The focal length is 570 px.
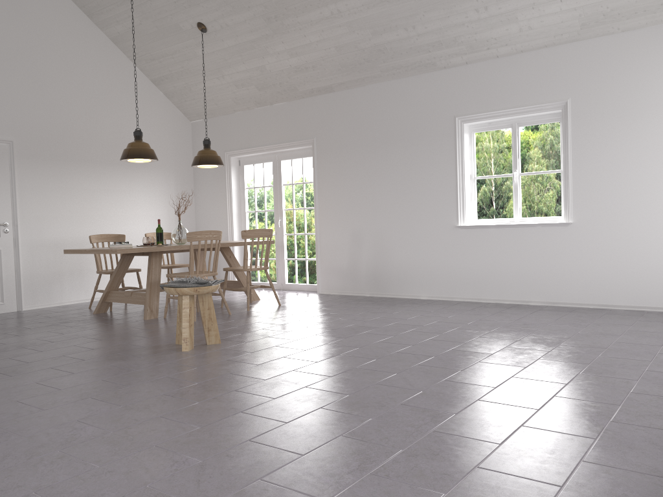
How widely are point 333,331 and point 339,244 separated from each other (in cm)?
269

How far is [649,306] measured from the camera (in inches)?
213

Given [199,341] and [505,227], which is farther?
[505,227]

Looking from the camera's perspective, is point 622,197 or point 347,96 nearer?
point 622,197

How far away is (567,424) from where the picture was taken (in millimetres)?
2502

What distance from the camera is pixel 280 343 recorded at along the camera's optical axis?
4481 millimetres

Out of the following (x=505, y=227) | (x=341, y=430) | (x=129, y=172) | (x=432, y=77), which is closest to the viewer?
(x=341, y=430)

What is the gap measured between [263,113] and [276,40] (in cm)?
140

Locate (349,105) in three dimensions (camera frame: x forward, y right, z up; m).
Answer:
(7.31, 0.23, 1.83)

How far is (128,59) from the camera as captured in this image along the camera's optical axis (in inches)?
324

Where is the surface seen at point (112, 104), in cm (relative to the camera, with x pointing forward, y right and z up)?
(802, -305, 201)

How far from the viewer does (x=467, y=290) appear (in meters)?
6.49

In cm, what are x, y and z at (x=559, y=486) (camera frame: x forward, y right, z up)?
(192, 76, -80)

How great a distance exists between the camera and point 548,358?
3705 mm

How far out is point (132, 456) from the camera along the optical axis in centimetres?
231

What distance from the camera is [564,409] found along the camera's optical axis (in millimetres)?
2700

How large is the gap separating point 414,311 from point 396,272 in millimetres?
1206

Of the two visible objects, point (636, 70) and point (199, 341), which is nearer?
point (199, 341)

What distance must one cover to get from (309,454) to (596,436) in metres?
1.17

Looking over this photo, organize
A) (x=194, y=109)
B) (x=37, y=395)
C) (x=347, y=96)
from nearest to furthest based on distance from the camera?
(x=37, y=395) < (x=347, y=96) < (x=194, y=109)

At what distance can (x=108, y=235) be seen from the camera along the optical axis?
7.20 meters

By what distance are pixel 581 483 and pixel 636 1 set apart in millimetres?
4758

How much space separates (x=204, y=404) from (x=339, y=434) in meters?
0.86
